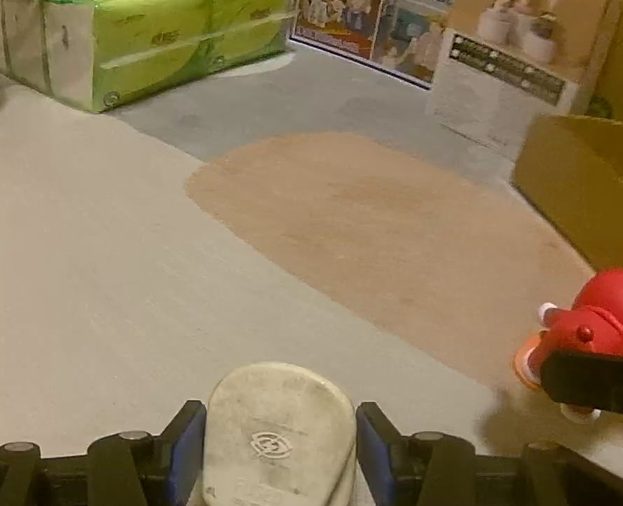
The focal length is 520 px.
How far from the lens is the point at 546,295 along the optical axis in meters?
0.300

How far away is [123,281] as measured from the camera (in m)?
0.252

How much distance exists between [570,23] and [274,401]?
38.2 centimetres

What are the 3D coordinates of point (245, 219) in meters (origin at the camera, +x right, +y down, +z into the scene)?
(-0.039, -0.020, 0.308)

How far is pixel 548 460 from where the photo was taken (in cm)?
8.5

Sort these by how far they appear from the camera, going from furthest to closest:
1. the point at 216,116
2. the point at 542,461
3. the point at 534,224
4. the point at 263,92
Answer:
the point at 263,92 > the point at 216,116 > the point at 534,224 > the point at 542,461

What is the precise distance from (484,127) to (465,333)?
0.249 m

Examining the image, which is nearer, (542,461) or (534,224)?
(542,461)

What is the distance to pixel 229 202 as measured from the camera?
0.319 metres

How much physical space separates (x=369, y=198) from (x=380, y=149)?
0.076 m

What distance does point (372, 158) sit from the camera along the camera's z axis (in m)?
0.391

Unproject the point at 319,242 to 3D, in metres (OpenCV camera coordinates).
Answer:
(0.005, -0.006, 0.301)

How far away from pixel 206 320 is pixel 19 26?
13.57 inches

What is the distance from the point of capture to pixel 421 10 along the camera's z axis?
0.501m

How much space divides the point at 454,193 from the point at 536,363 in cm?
21.9

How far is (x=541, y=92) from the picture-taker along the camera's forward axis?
1.301ft

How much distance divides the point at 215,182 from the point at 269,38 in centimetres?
25.9

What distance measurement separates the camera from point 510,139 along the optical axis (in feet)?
1.418

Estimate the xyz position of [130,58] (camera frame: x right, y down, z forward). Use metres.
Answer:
(-0.141, -0.157, 0.380)

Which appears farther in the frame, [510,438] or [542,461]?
[510,438]

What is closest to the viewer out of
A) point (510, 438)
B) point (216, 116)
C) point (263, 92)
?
point (510, 438)

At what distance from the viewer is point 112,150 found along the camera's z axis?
0.348 meters
